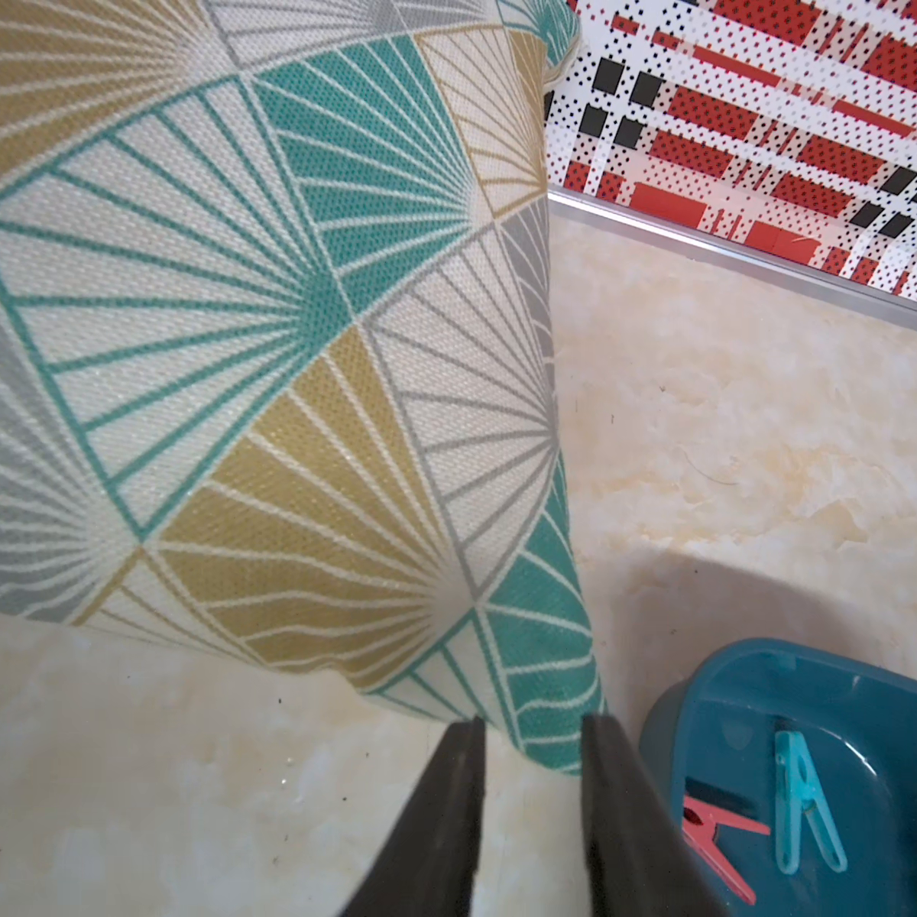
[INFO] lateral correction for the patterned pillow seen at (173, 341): left
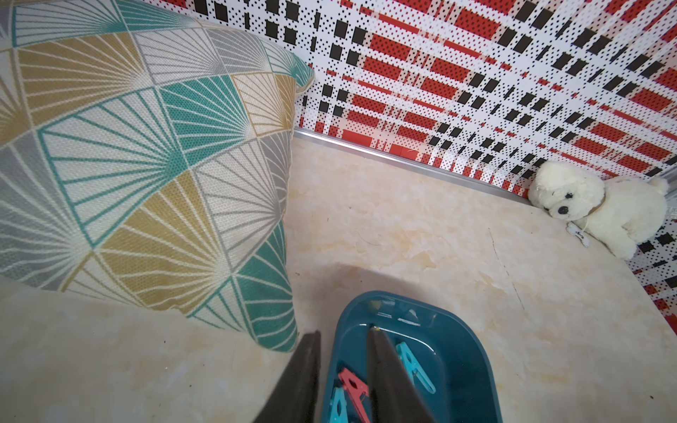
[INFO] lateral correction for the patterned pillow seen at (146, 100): left
